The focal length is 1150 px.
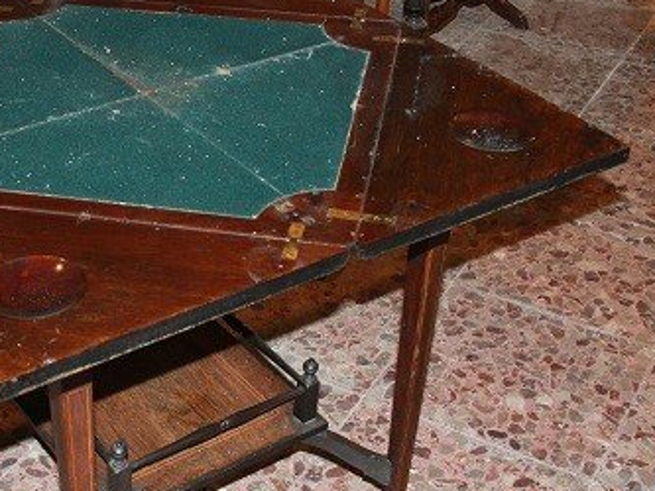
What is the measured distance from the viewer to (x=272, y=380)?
208 cm

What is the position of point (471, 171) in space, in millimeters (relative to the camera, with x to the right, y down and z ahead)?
(195, -101, 1630)

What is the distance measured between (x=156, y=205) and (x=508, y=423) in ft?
3.78

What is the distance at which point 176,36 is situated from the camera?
2.01 m

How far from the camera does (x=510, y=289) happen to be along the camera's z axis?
9.34 ft

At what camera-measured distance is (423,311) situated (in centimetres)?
185

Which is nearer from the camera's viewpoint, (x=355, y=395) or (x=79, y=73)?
(x=79, y=73)

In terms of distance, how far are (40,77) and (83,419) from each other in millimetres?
645

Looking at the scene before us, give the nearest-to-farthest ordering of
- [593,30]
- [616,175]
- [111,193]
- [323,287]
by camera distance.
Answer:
[111,193]
[323,287]
[616,175]
[593,30]

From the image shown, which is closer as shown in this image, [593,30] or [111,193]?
[111,193]

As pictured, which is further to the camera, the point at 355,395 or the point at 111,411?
the point at 355,395

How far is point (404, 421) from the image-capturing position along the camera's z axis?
77.7 inches

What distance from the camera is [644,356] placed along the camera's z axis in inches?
105

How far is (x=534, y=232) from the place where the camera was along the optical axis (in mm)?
3052

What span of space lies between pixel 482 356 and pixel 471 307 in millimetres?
184

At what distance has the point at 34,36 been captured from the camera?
2.00m

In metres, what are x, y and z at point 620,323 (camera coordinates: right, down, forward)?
(0.67, 0.18, 2.75)

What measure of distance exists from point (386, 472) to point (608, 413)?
25.8 inches

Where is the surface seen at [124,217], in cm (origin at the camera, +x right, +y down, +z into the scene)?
(-27, -4, 153)

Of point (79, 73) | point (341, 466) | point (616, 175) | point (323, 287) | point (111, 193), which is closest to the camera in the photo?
point (111, 193)

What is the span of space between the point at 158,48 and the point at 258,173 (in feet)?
1.47

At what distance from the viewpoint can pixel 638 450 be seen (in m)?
2.40

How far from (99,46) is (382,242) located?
29.1 inches
